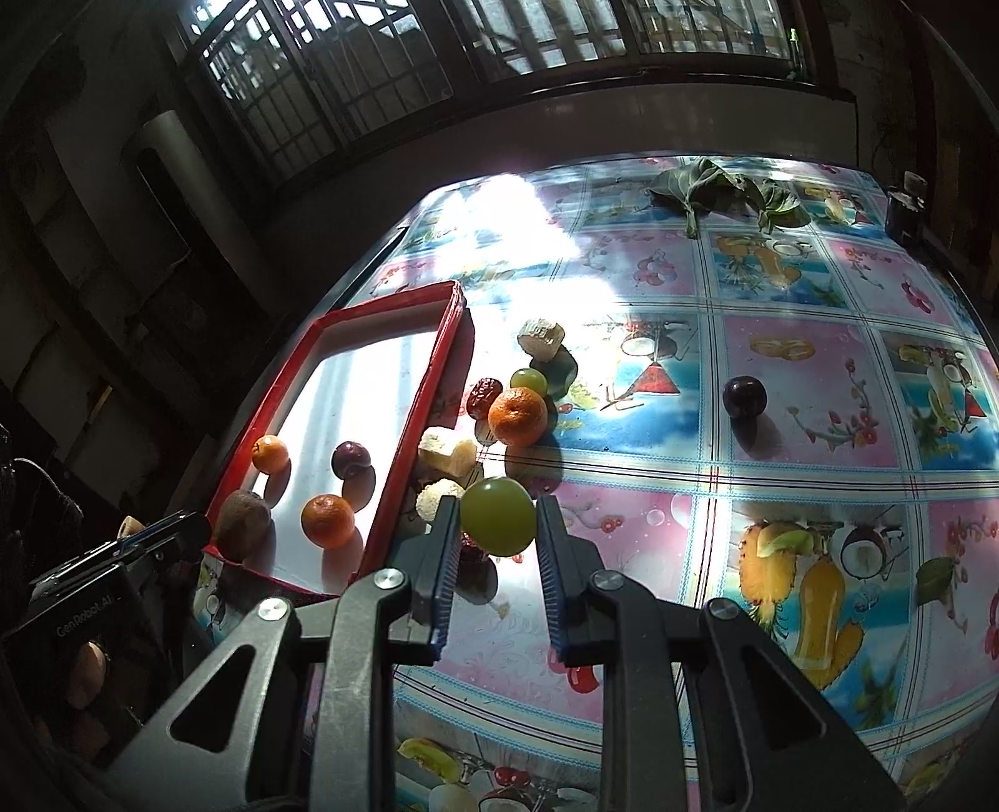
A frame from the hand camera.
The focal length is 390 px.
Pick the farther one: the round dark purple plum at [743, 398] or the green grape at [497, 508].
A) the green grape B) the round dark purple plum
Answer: B
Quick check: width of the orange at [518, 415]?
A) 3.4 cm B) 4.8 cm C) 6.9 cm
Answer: A
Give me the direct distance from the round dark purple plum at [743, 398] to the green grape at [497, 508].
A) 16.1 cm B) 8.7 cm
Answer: A
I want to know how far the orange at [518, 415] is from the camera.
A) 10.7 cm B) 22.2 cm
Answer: B
